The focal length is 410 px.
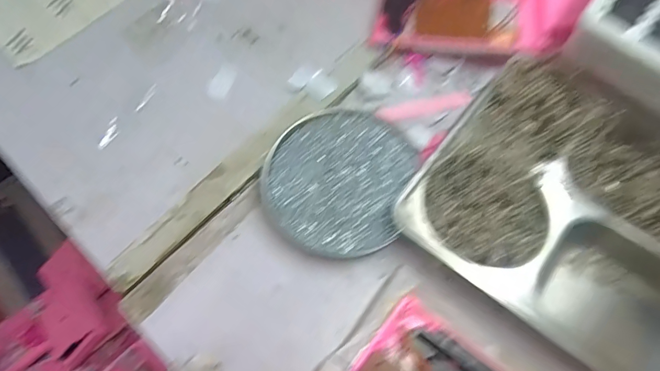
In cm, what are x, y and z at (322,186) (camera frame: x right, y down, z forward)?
(-0.7, 0.1, 36.5)

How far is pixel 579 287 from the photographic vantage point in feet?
1.094

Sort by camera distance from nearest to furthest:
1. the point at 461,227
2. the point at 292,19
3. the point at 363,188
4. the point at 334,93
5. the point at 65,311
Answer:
the point at 461,227 → the point at 363,188 → the point at 334,93 → the point at 292,19 → the point at 65,311

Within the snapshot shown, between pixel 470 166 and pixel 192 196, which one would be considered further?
pixel 192 196

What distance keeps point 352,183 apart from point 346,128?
0.053m

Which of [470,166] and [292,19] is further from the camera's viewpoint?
[292,19]

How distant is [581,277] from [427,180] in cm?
14.9

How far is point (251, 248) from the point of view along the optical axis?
0.355 metres

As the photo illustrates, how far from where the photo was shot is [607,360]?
0.309 metres

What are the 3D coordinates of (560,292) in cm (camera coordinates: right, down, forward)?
(18.5, 8.6, 33.3)

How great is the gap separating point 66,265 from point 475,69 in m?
1.011

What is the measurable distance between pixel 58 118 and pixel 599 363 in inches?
21.04

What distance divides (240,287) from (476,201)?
20.3 cm

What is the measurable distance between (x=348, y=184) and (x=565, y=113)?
7.58 inches

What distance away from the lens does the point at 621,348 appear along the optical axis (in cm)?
31.1

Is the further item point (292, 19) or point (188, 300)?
point (292, 19)

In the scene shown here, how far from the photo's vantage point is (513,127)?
34.1cm

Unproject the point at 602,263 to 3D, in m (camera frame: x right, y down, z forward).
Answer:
(0.222, 0.063, 0.337)

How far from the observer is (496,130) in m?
0.343

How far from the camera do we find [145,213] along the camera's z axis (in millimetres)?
364

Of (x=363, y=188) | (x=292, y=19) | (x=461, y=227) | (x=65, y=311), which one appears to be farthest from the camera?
(x=65, y=311)

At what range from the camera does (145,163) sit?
1.260ft

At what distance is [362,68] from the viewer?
1.384 feet
